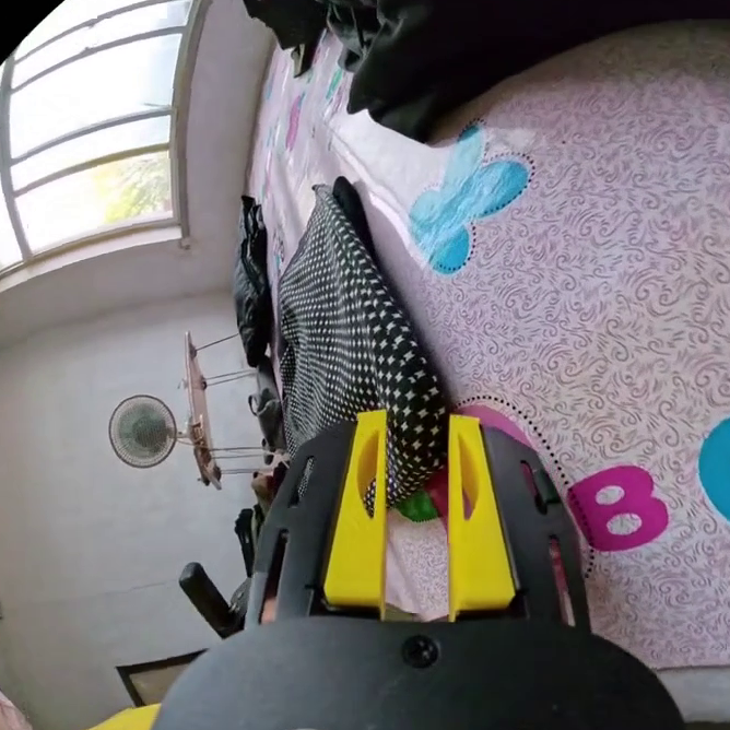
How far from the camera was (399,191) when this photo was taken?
0.756ft

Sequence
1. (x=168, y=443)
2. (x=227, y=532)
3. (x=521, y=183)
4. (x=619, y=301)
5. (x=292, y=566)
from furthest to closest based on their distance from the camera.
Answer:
1. (x=227, y=532)
2. (x=168, y=443)
3. (x=521, y=183)
4. (x=619, y=301)
5. (x=292, y=566)

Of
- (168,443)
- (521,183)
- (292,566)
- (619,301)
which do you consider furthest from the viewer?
(168,443)

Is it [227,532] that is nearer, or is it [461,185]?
[461,185]

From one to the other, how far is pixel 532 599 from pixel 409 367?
14.6 centimetres

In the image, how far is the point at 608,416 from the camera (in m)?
0.102

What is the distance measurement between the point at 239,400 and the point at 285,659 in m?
2.197

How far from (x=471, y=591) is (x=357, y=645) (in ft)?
0.090

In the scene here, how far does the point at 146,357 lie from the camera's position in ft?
6.885

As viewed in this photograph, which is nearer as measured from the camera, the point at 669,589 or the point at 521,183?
the point at 669,589

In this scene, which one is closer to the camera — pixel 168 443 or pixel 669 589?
pixel 669 589

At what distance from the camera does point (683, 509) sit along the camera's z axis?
6.7 cm

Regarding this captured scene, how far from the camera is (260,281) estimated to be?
101.4 cm

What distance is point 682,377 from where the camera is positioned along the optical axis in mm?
73

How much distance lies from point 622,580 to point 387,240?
0.907 feet

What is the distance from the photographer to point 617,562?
0.089m

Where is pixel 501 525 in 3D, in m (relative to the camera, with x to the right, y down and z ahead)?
(0.033, 0.040, 0.065)

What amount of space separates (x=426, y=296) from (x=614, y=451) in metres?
0.149

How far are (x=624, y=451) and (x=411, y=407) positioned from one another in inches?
4.54

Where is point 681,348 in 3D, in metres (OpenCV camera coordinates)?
(0.112, -0.012, 0.074)

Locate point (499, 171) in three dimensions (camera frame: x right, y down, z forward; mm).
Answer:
(69, -111, 145)

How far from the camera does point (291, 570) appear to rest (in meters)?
0.060

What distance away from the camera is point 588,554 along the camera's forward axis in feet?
0.336
